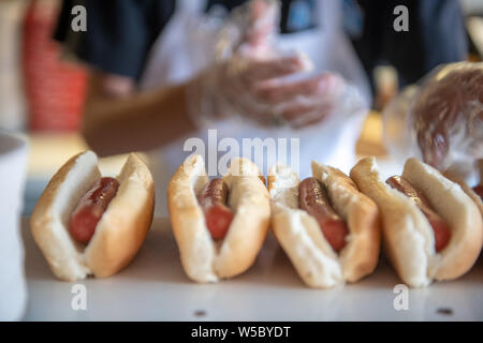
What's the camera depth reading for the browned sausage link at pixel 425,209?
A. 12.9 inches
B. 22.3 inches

B. 22.3 inches

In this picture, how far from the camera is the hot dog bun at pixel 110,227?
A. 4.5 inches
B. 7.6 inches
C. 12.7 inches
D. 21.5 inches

D. 21.5 inches

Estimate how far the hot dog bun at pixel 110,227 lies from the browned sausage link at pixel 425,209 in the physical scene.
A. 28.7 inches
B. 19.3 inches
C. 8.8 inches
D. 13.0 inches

C. 8.8 inches

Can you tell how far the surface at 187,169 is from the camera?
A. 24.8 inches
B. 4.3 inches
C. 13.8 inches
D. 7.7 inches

A. 24.8 inches

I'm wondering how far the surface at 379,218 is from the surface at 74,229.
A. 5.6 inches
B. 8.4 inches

B. 8.4 inches

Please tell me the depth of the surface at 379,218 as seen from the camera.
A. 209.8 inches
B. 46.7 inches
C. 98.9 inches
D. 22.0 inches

D. 22.0 inches

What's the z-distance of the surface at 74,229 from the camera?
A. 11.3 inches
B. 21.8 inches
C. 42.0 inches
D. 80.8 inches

B. 21.8 inches

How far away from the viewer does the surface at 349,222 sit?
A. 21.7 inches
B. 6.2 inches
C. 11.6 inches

A. 21.7 inches

